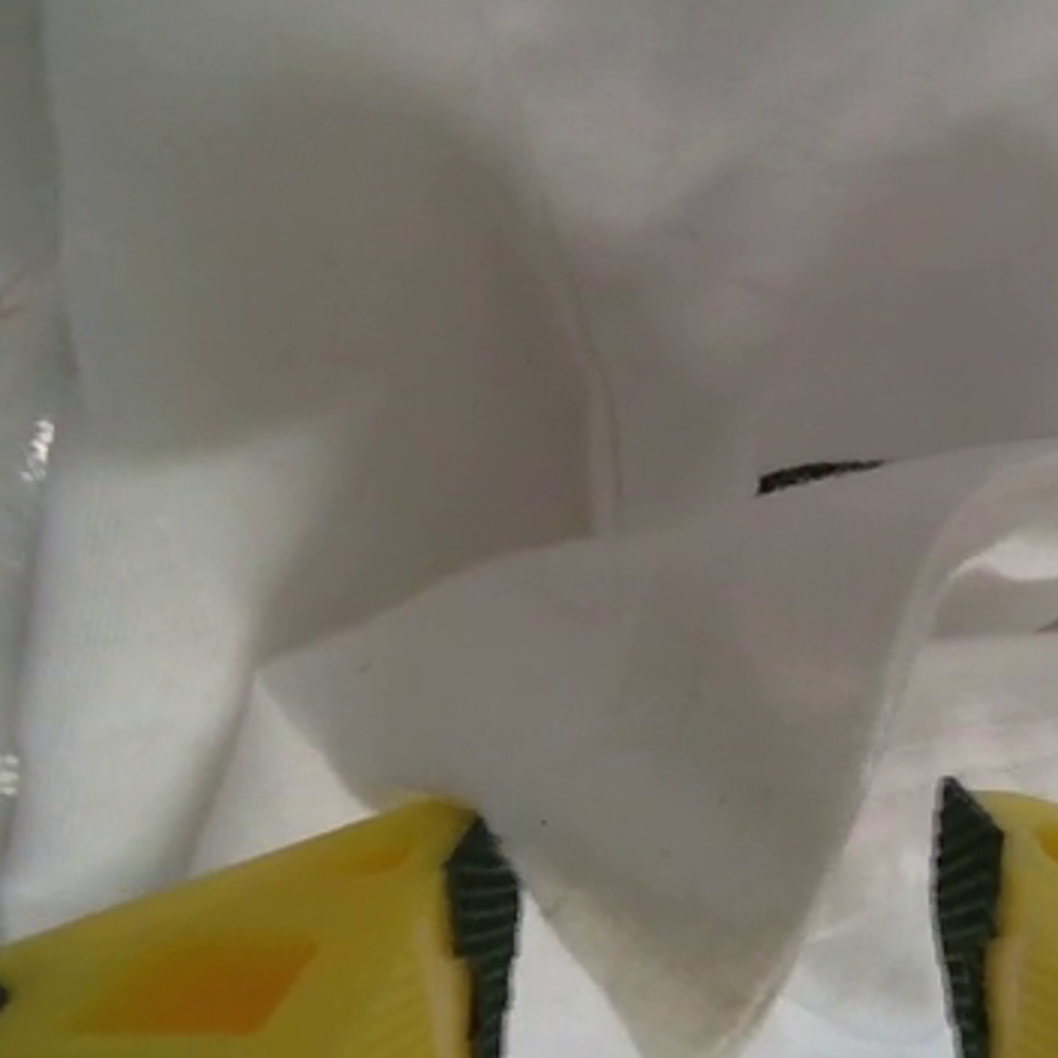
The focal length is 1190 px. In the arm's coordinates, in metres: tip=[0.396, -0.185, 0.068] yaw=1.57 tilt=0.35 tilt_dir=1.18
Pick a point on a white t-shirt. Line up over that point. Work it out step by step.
White t-shirt: at (647, 743)
Going straight down, the gripper lands at: (724, 850)
Error right in the picture ≈ -0.003 m
Error up in the picture ≈ 0.003 m
Picture right, in the arm's axes = (cos(yaw), sin(yaw)) = (cos(1.57), sin(1.57)) = (0.001, 1.000)
Picture up, in the arm's axes = (-sin(yaw), cos(yaw)) = (-1.000, 0.001)
Move = error right * picture right + error up * picture up = -0.003 * (0.001, 1.000) + 0.003 * (-1.000, 0.001) = (-0.003, -0.003) m
Goal = tip + move = (0.396, -0.185) + (-0.003, -0.003) = (0.393, -0.188) m
Length of the move = sqrt((-0.003)^2 + (-0.003)^2) = 0.004 m
Lined up to begin with (within 0.02 m)? 0.004 < 0.02, so yes
